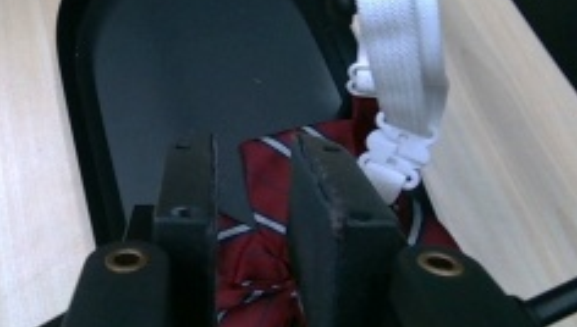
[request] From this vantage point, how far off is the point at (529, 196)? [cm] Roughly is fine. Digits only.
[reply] 30
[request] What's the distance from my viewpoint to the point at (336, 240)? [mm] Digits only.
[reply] 75
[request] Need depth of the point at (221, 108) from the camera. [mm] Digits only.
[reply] 296
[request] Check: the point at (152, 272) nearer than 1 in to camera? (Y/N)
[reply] N
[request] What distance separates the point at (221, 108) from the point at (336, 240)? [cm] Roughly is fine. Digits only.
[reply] 23
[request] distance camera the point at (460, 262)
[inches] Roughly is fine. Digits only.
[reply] 3
